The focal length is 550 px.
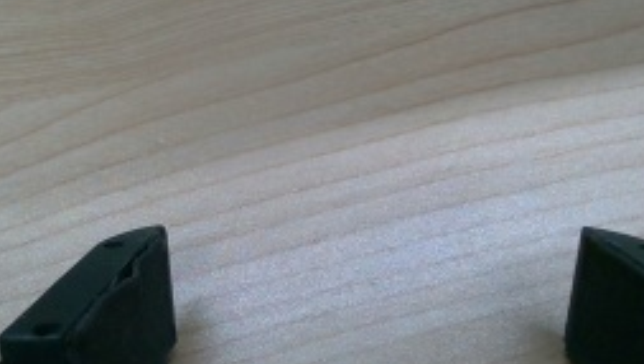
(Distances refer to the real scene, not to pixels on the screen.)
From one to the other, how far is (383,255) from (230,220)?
3.3 centimetres

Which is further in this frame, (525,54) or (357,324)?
(525,54)

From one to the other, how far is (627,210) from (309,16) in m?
0.092

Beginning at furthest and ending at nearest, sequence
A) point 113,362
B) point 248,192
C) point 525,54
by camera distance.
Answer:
point 525,54, point 248,192, point 113,362

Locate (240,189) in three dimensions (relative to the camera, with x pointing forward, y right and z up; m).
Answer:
(0.121, -0.018, -0.002)

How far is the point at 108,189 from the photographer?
0.121 metres

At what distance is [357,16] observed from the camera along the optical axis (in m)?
0.152

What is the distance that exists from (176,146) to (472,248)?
69 millimetres

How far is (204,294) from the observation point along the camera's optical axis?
0.354 feet

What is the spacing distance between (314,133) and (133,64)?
0.167ft

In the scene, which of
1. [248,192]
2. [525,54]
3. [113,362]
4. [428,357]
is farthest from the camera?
[525,54]

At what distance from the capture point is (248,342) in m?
0.102

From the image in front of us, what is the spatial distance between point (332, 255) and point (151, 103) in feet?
0.195

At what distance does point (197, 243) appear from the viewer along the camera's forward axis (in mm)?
114

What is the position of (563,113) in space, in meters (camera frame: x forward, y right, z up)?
(0.134, 0.058, 0.016)

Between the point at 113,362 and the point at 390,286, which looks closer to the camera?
the point at 113,362

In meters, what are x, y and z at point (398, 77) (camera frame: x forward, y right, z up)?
(0.140, 0.019, 0.026)

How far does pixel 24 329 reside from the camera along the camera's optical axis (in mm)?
60

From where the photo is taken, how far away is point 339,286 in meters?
0.109

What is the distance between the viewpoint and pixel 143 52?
0.474 feet

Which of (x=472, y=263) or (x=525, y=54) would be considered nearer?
(x=472, y=263)

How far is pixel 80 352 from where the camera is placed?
6.0 cm

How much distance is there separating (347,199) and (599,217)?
5.4 cm
